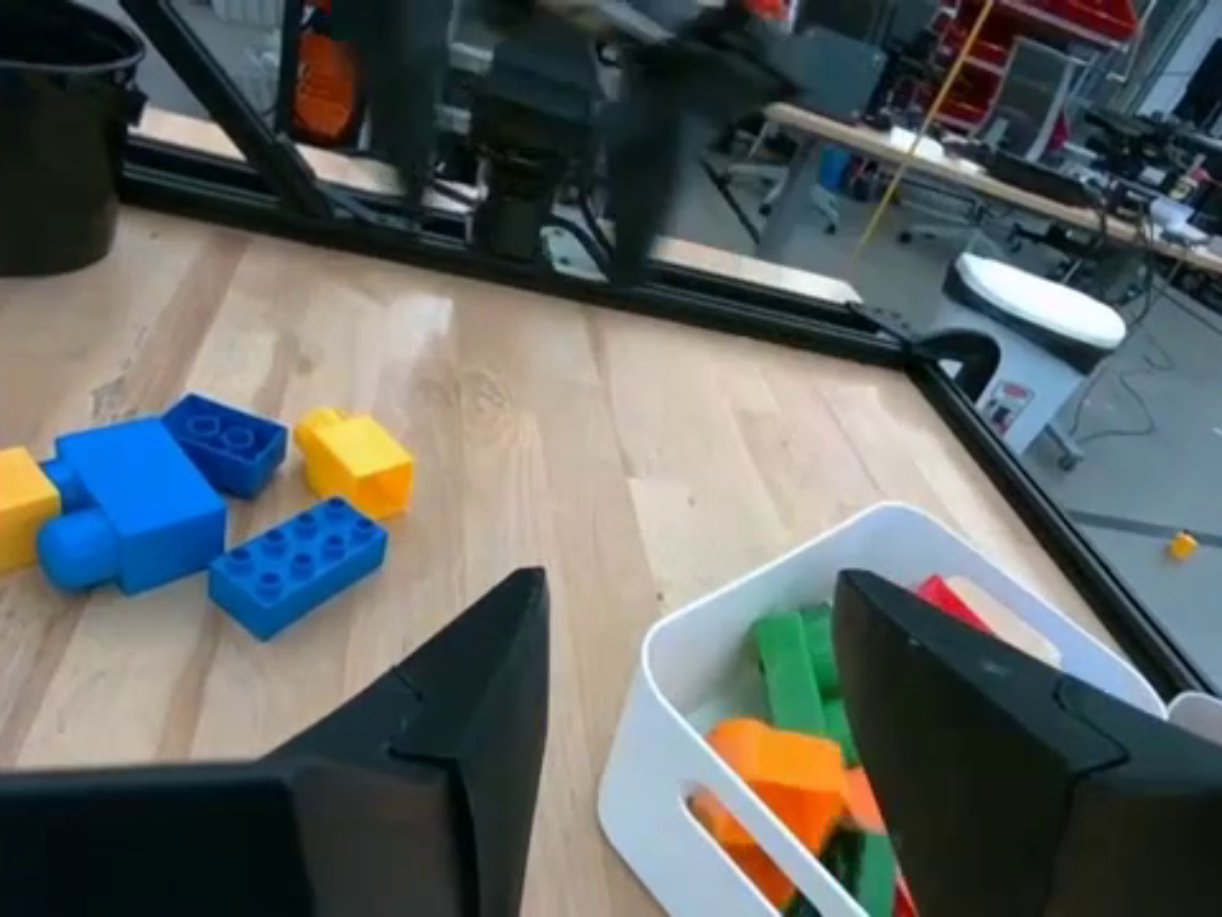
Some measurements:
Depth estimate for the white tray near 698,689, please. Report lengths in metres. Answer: 0.333 metres or so.
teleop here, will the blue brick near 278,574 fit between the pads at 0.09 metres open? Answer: Yes.
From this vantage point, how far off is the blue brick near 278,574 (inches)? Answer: Roughly 12.3 inches from the viewpoint.
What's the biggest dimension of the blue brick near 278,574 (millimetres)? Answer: Maybe 64 millimetres.
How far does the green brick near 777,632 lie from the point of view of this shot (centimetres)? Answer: 32.4 centimetres or so.
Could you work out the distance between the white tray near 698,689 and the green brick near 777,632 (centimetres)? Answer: Roughly 4.0 centimetres in a straight line.
